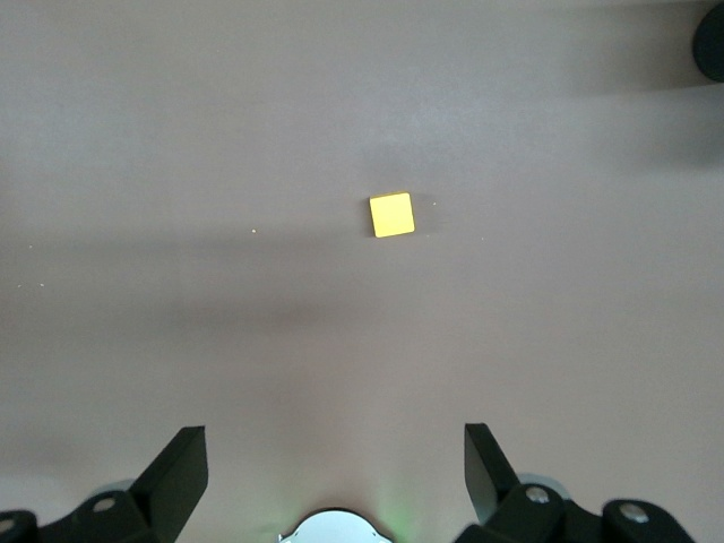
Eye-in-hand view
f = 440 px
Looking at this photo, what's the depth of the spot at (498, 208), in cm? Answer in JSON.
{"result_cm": 59.0}
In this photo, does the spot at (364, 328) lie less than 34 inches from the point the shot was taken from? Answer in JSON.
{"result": true}
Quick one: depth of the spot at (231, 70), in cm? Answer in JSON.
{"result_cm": 55.1}
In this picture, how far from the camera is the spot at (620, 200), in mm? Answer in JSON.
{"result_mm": 585}
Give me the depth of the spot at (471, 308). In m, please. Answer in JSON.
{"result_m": 0.623}
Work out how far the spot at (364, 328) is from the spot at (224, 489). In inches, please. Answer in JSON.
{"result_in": 14.0}
